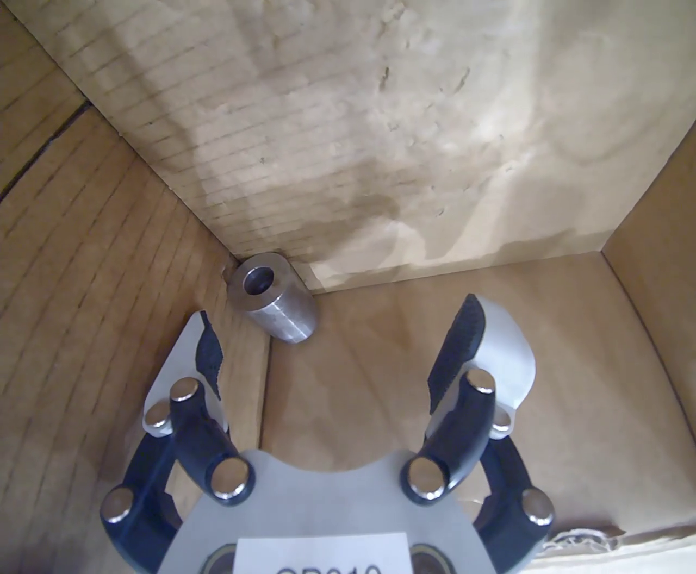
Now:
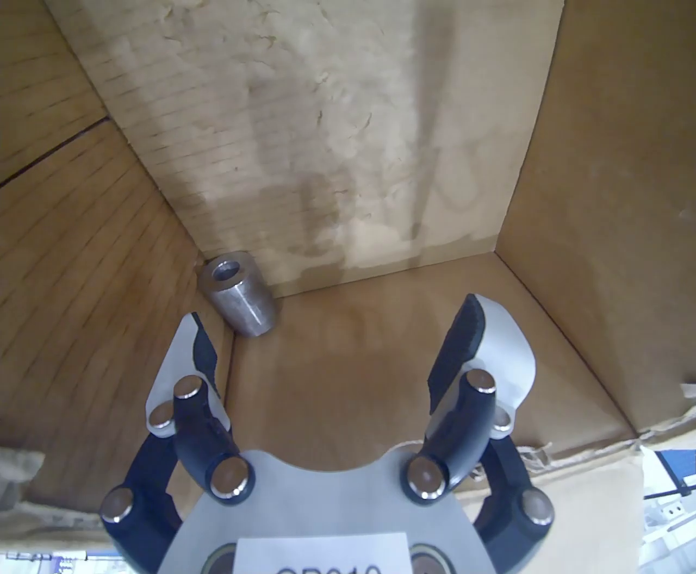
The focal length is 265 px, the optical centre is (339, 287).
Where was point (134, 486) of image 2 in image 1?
on the gripper
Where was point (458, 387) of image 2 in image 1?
on the gripper
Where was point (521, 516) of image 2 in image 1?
on the gripper
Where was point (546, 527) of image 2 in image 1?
on the gripper
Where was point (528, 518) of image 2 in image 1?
on the gripper
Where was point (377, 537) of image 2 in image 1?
on the gripper
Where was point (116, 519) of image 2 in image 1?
on the gripper
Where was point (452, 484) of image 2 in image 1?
on the gripper
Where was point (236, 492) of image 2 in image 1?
on the gripper
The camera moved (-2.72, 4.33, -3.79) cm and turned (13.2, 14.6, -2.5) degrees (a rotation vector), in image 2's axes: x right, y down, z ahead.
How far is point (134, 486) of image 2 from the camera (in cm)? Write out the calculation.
In image 1: it moves with the camera, so can't triangulate
Estimated depth: about 6.7 cm
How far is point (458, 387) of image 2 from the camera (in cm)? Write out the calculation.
In image 1: it moves with the camera, so can't triangulate
Estimated depth: about 7.4 cm
